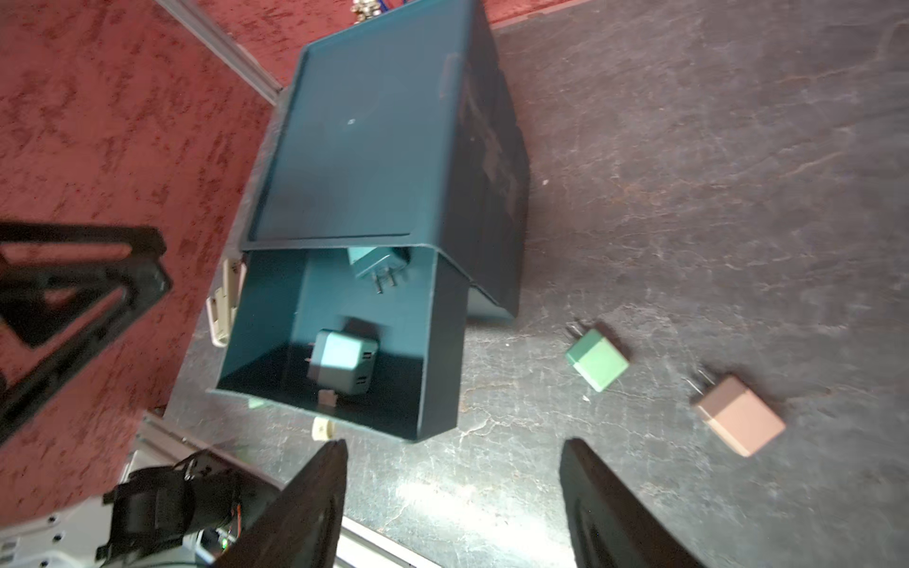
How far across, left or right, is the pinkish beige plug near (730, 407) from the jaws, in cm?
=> It comes to 22.9 centimetres right.
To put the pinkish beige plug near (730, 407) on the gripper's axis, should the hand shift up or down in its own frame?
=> Move the gripper down.
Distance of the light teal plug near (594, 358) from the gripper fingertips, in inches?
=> Close to 10.2 inches.
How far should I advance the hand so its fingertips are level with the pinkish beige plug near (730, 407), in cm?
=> About 12.8 centimetres along the axis.
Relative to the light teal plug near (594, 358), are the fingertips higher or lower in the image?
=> In the image, the fingertips appear lower than the light teal plug near (594, 358).
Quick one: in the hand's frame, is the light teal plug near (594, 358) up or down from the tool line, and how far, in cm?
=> It's 11.6 centimetres down.
